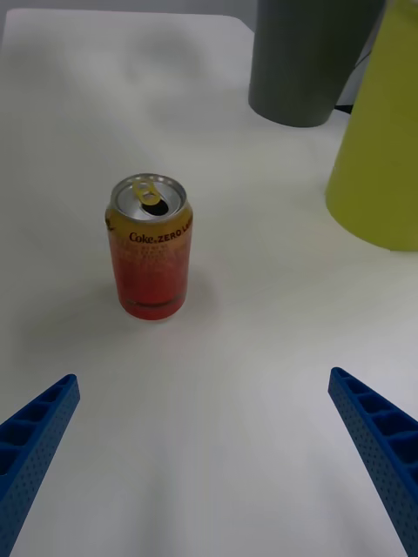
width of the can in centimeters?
6.1

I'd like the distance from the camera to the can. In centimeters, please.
23.5

